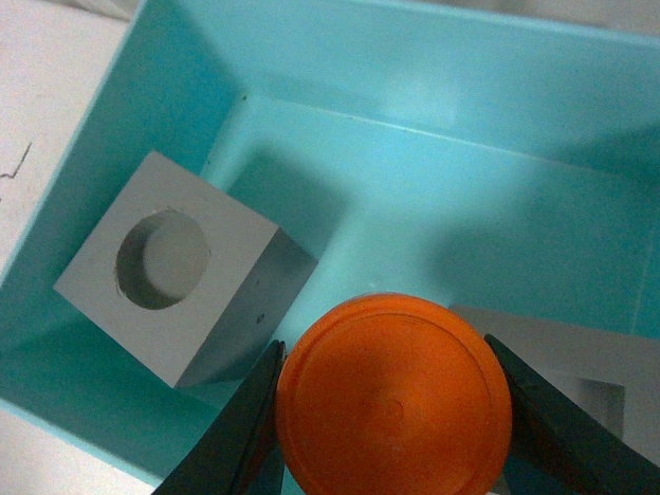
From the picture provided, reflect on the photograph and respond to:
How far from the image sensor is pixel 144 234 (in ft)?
0.737

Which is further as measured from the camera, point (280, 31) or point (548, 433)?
point (280, 31)

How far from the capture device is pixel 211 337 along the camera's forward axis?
0.656 ft

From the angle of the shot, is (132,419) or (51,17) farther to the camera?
(51,17)

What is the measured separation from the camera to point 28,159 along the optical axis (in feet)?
1.165

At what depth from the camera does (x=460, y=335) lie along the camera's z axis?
3.25 inches

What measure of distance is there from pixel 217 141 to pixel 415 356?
27.5 cm

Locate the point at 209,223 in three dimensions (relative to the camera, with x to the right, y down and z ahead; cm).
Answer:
(-6.0, -1.2, 21.1)

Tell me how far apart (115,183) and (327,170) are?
0.443 ft

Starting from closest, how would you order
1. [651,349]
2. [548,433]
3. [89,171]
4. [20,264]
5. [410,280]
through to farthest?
1. [548,433]
2. [651,349]
3. [20,264]
4. [89,171]
5. [410,280]

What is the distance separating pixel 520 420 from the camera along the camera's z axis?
0.250 feet

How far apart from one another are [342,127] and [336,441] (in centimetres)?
25.6

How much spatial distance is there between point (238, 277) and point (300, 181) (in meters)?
0.119

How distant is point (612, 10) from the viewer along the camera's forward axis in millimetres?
176

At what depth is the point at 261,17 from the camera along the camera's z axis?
9.49 inches

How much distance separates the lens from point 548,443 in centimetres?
6.9

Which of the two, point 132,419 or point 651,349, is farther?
point 132,419

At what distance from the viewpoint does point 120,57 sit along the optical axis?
22.7 centimetres

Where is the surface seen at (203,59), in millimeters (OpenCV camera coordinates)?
(-85, -126, 282)

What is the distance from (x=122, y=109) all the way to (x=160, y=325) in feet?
0.411

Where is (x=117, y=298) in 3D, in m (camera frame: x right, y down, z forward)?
(-0.107, 0.026, 0.211)

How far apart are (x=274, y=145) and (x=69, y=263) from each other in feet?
0.512

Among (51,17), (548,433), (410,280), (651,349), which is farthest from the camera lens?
(51,17)
